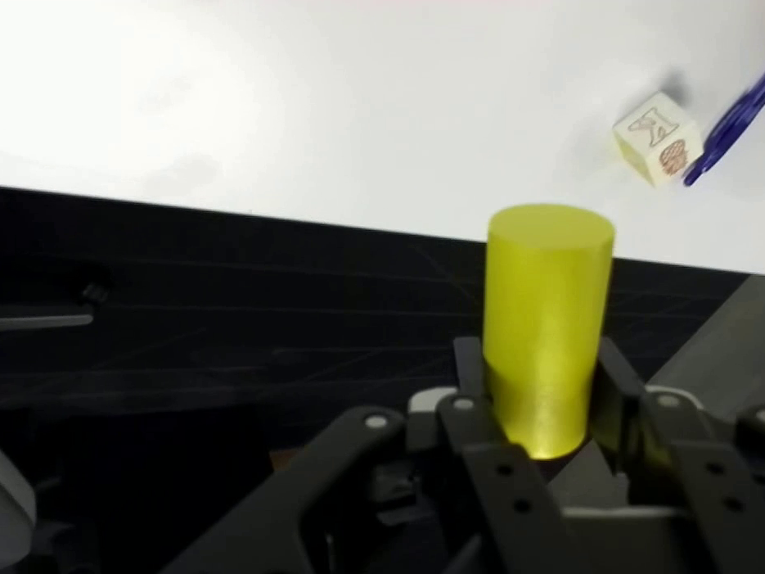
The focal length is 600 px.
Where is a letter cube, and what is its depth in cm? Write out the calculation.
Position in the image: (659, 137)
Edges: (630, 111), (687, 168)
Apparent span = √((687 - 630)² + (168 - 111)²) = 81 px
Actual span ≈ 4.4 cm
Distance = focal length × actual span / apparent span = 600 × 4.4 / 81 = 32.6 cm
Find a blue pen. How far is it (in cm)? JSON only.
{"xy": [758, 94], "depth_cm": 33.9}
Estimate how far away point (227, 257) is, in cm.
133.5
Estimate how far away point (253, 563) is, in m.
0.08
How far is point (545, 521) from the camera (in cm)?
8.5
